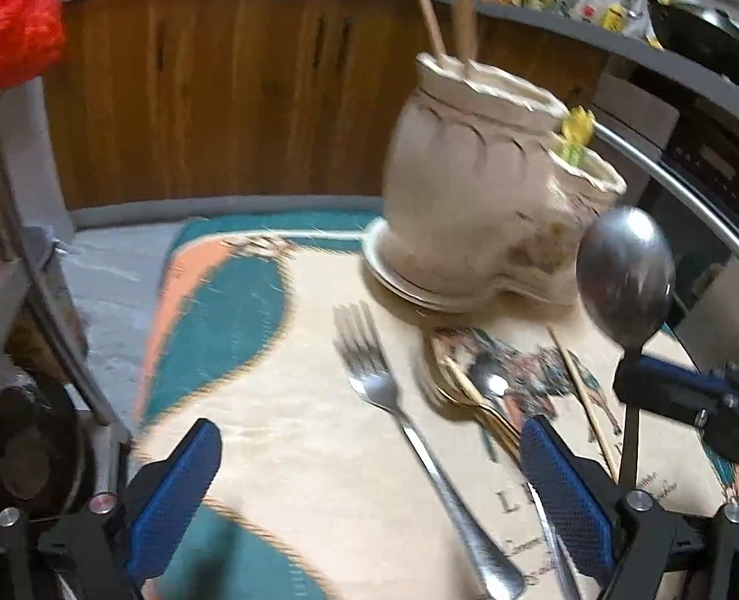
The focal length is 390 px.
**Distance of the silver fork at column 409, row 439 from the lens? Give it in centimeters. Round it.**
Around 19 centimeters

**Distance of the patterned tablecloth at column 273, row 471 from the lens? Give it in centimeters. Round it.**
Around 16 centimeters

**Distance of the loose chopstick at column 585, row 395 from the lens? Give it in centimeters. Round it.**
Around 23 centimeters

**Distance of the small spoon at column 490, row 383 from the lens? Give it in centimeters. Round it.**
Around 22 centimeters

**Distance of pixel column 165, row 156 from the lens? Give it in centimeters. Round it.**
Around 92 centimeters

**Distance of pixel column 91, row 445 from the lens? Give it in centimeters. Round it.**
Around 47 centimeters

